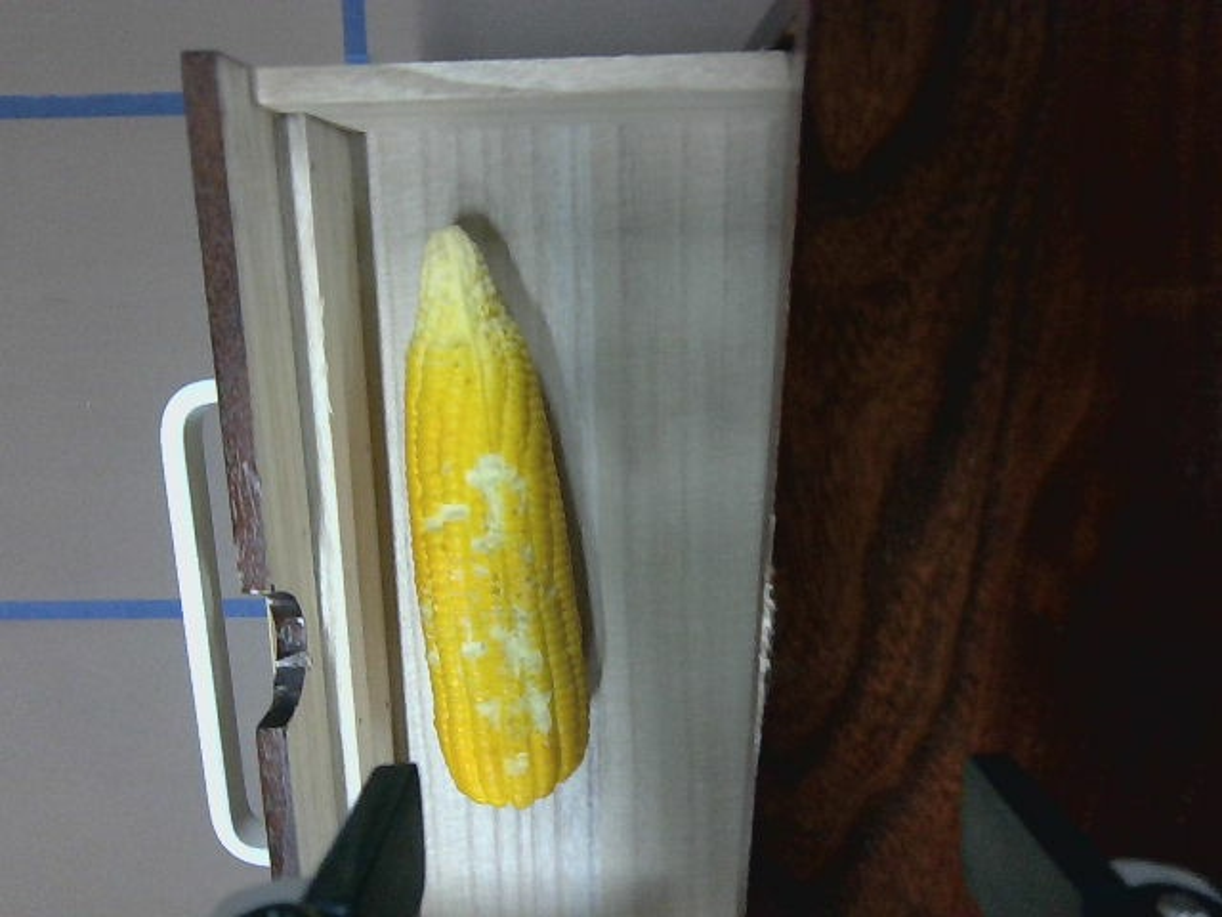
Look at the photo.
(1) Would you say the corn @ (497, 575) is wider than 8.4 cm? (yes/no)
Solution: No
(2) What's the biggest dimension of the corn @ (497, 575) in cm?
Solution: 17.1 cm
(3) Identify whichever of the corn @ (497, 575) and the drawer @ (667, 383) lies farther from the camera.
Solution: The drawer
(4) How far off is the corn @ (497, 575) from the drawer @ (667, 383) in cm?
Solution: 8.6 cm
